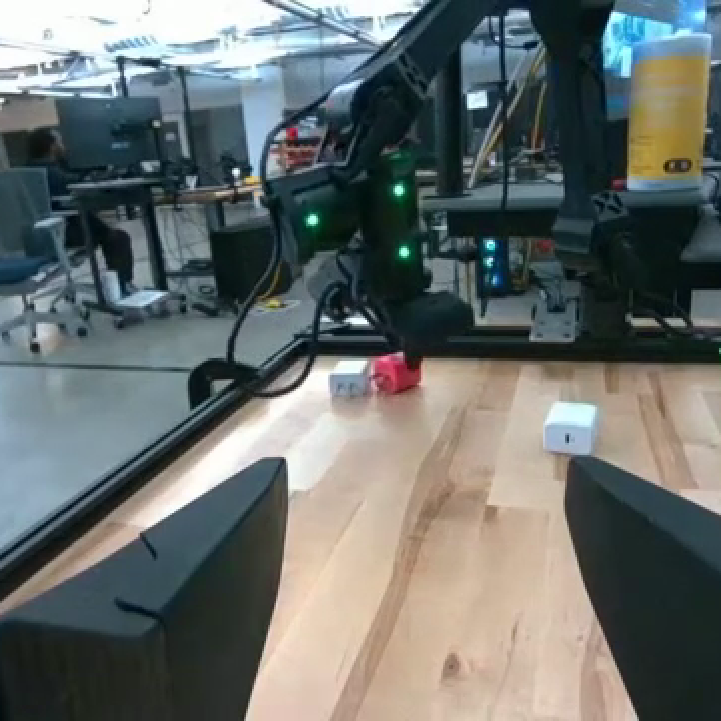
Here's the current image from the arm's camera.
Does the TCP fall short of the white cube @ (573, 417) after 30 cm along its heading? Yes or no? Yes.
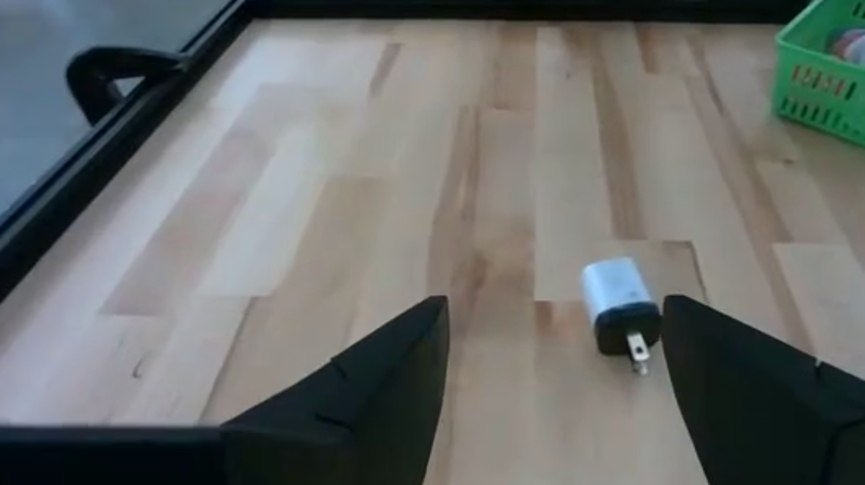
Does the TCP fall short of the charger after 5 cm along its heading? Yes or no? Yes.
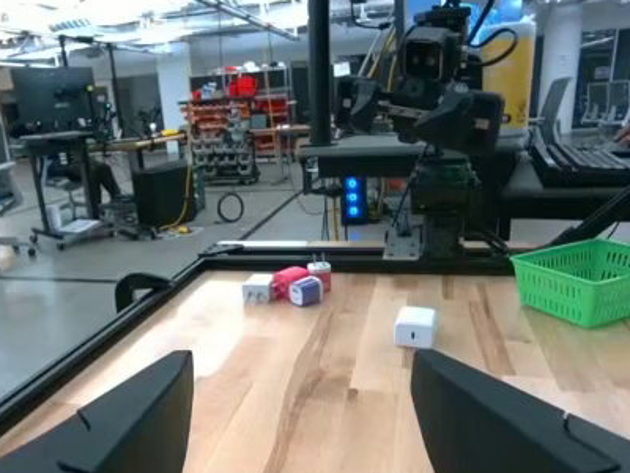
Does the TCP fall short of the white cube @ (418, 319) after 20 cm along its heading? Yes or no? Yes.
